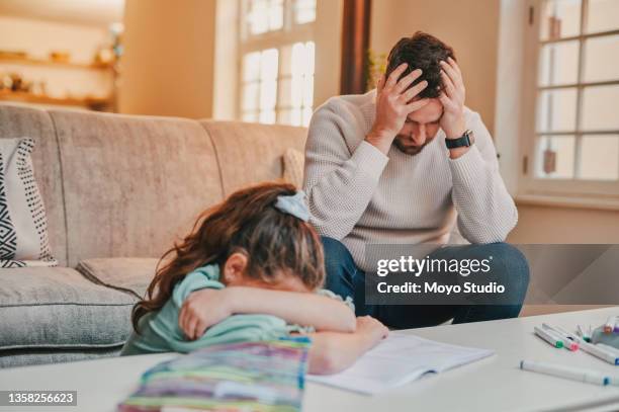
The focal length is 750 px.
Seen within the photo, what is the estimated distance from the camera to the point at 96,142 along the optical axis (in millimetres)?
2482

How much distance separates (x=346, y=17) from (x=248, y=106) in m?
1.26

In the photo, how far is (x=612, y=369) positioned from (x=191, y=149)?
73.1 inches

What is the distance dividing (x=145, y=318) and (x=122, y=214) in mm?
1376

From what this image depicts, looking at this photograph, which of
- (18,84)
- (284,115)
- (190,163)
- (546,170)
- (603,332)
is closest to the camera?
(603,332)

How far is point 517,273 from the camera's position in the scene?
171 centimetres

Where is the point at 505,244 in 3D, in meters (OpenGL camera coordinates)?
(0.47, -0.09, -1.82)

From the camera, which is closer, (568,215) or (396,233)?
(396,233)

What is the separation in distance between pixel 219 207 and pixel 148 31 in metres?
5.24

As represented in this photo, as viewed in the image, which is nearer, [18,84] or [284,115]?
[284,115]

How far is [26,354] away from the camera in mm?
1743

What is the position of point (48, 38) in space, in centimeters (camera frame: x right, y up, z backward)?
(-274, 175, -789)

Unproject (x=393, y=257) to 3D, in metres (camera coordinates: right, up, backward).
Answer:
(0.21, -0.13, -1.86)

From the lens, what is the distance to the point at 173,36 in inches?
217

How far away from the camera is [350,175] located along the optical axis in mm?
1773

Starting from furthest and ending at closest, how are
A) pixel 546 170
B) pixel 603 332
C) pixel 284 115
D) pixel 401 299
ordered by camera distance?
pixel 284 115 > pixel 546 170 > pixel 401 299 > pixel 603 332

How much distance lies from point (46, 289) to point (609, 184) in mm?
2063

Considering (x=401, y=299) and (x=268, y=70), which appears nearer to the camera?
(x=401, y=299)

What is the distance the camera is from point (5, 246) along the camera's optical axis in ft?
6.84

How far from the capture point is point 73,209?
2.36 meters

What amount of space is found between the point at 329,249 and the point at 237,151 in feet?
3.80

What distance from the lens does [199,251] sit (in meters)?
1.09

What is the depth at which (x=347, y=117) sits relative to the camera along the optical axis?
1.94 metres
